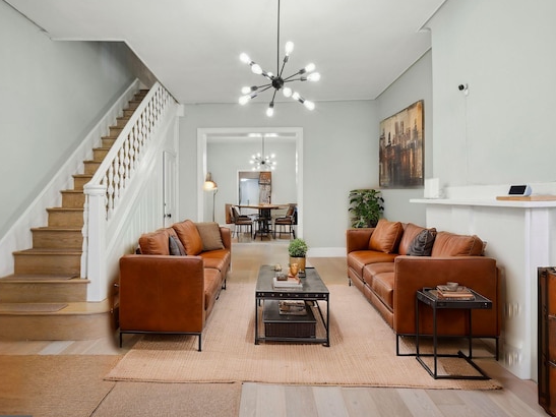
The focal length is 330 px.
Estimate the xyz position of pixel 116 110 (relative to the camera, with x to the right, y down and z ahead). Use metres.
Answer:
(-2.88, -1.75, 5.82)

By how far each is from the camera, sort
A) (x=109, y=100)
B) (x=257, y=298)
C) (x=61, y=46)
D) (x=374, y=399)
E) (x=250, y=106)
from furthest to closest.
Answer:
1. (x=250, y=106)
2. (x=109, y=100)
3. (x=61, y=46)
4. (x=257, y=298)
5. (x=374, y=399)

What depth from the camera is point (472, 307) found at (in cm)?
231

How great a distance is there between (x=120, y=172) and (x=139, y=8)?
1.83 metres

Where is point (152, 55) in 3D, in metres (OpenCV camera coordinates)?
(-1.80, -2.21, 4.67)

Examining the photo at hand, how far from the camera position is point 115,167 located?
3.74m

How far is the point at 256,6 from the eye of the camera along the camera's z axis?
136 inches

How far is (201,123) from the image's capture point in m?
6.98

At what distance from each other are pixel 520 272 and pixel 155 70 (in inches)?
213

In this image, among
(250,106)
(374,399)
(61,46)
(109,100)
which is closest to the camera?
(374,399)

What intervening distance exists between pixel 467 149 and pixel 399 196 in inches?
104

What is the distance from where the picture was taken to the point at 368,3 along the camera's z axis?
133 inches

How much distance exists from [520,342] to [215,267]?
286 cm

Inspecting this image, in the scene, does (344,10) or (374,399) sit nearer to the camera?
(374,399)

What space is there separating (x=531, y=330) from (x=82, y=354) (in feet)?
11.2

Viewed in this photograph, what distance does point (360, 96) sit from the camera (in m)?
6.62

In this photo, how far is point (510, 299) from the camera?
257 centimetres

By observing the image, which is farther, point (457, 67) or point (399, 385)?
point (457, 67)

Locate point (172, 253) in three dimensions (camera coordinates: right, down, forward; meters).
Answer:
(-1.08, 0.46, 3.40)

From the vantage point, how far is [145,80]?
7.11 metres

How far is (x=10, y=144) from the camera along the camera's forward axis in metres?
3.57

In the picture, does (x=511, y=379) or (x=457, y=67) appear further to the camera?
(x=457, y=67)

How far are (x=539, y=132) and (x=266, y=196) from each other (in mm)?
9572
